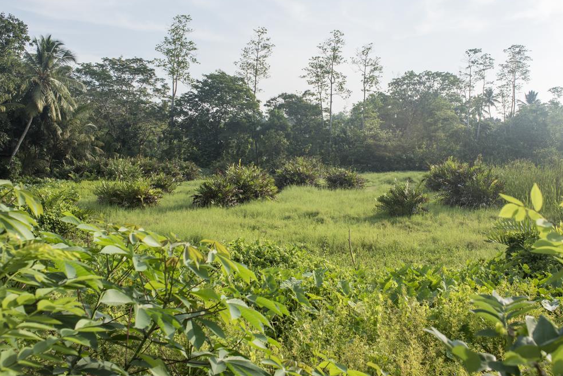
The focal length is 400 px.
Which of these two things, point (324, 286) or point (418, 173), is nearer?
point (324, 286)

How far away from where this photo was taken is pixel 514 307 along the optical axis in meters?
0.77

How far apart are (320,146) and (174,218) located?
70.0ft

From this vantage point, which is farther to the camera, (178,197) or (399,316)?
(178,197)

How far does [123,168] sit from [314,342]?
16432mm

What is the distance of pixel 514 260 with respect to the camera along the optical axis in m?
3.58

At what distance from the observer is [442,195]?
962cm

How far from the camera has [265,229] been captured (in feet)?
23.1

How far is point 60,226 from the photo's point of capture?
6.44 meters

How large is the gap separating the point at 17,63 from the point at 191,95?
11097 mm

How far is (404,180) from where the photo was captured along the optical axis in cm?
1493

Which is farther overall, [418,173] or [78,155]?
[78,155]

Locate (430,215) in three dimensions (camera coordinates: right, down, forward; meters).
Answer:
(3.05, 0.56, 7.88)

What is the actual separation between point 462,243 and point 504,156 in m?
24.3

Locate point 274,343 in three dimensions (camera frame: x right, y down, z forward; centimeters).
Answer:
(-2, 44, 115)

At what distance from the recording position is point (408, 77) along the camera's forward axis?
33839 millimetres

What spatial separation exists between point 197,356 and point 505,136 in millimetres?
31414

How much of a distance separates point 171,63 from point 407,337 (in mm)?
30415

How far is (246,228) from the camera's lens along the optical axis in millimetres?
7125

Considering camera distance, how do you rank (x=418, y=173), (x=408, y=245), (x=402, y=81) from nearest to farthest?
(x=408, y=245)
(x=418, y=173)
(x=402, y=81)

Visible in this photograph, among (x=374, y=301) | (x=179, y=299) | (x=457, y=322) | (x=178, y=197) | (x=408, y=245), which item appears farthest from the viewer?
(x=178, y=197)

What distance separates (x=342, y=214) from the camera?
8153mm

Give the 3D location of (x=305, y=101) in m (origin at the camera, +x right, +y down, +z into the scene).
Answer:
(1.88, -6.75, 30.52)
